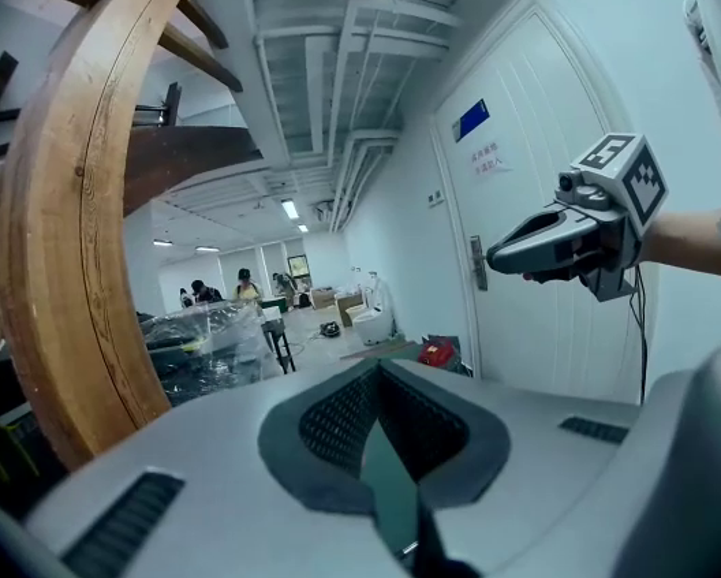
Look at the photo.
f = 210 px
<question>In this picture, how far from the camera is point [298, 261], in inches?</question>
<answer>Approximately 202.6 in</answer>
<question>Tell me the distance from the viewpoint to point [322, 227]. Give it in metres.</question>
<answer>Approximately 4.738 m</answer>
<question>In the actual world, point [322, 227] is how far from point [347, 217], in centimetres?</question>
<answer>Approximately 68.5 cm</answer>
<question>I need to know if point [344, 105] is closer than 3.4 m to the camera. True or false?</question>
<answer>True</answer>
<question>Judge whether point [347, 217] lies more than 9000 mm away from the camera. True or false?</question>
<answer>False</answer>
